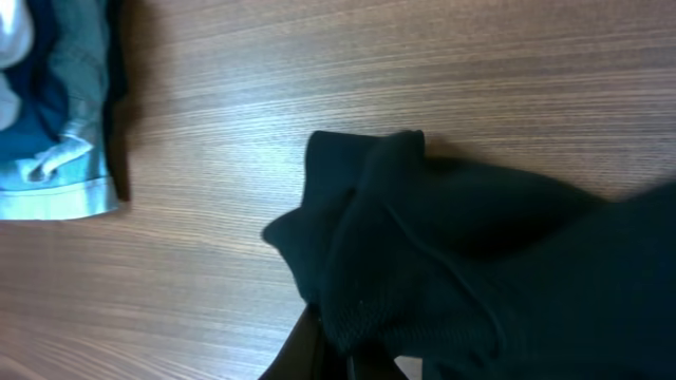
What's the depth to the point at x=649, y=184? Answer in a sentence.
That's 217 mm.
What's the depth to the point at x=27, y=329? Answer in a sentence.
That's 418 mm.
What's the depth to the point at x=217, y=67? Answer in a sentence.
That's 320 mm.
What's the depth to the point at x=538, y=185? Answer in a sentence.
That's 228 mm.
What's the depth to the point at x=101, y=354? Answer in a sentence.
That's 378 mm.
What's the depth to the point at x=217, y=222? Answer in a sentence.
That's 324 mm.
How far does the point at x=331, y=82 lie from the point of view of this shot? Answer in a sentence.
It's about 284 mm away.
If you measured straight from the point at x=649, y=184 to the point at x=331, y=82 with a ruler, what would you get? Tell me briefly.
Close to 232 mm.
